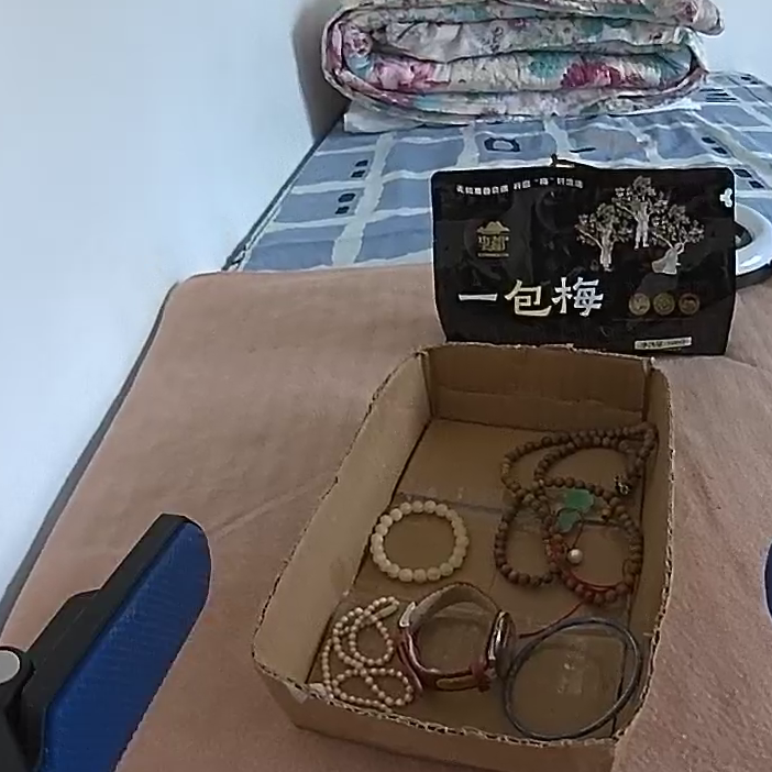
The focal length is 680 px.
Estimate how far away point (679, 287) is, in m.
0.51
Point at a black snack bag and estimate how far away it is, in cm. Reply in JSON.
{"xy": [621, 262], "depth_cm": 51.5}
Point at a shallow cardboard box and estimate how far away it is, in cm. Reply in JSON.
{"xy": [438, 430], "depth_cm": 47.1}
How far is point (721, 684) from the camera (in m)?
0.29
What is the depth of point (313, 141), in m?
1.25
